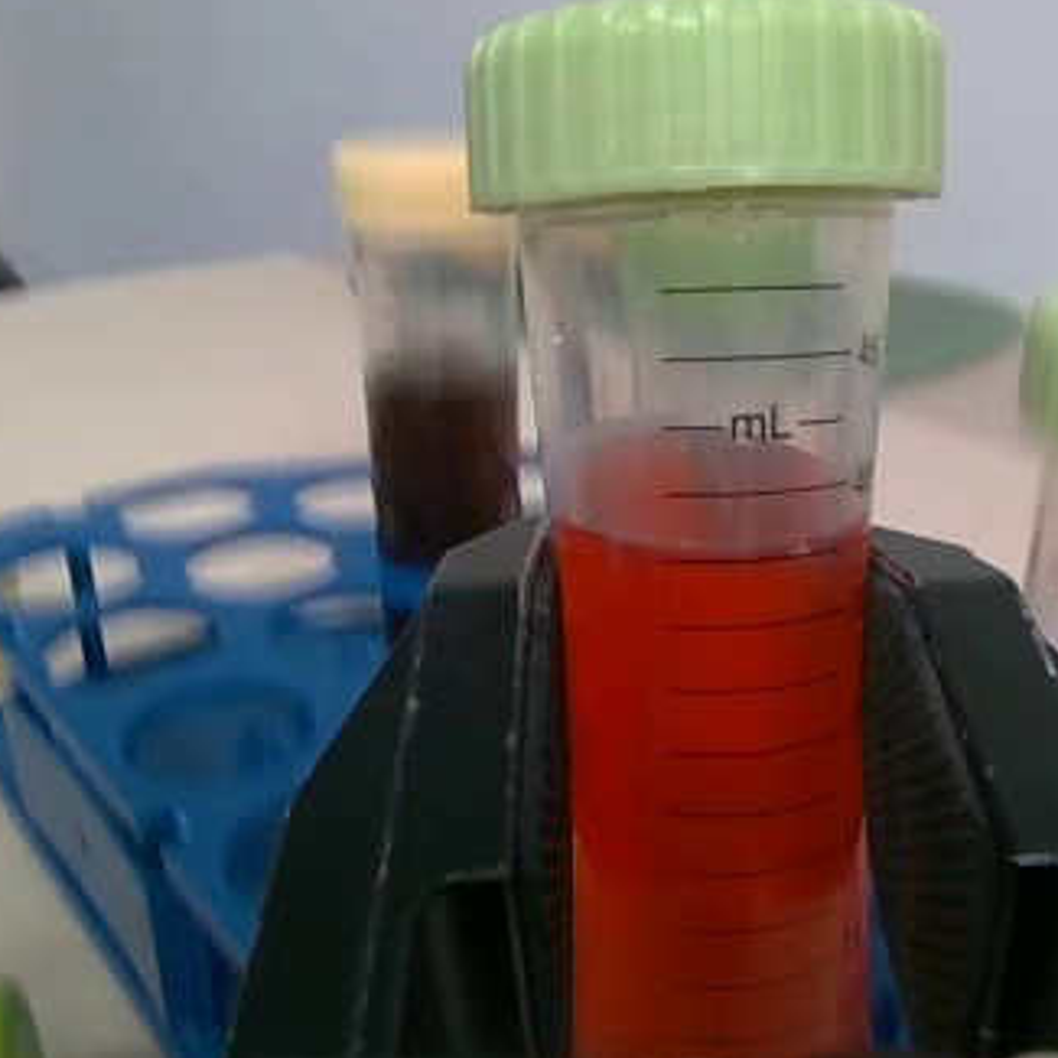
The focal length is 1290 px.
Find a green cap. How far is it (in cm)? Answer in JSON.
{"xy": [655, 92], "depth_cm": 7.5}
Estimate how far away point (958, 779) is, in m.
0.07
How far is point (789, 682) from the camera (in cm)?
9.3
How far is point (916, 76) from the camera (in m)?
0.08
